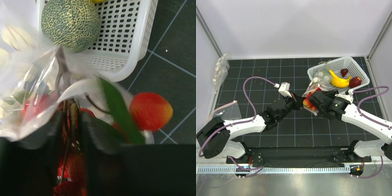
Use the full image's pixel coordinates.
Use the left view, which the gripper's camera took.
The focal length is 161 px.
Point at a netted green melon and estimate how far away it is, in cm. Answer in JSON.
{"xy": [70, 22], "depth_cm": 26.6}
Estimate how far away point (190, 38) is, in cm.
24.0
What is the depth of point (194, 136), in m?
0.25
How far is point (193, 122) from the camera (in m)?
0.25
